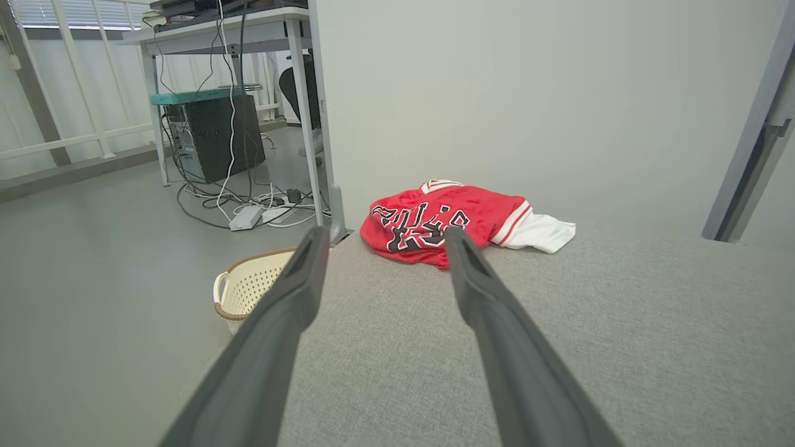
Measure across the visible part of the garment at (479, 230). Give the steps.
True size ≈ 25.9 cm
Edge pixels: (369, 210), (562, 246)
Size in the image = √((562 - 369)² + (246 - 210)²) = 196 px
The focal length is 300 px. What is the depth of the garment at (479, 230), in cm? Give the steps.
Distance = focal length · true size / size in the image = 300 · 25.9 / 196 = 39.6 cm
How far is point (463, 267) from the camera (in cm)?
8.6
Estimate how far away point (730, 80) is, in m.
0.531
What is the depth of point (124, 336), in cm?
87.9
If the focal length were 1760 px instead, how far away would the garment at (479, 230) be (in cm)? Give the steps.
Distance = focal length · true size / size in the image = 1760 · 25.9 / 196 = 232.6 cm
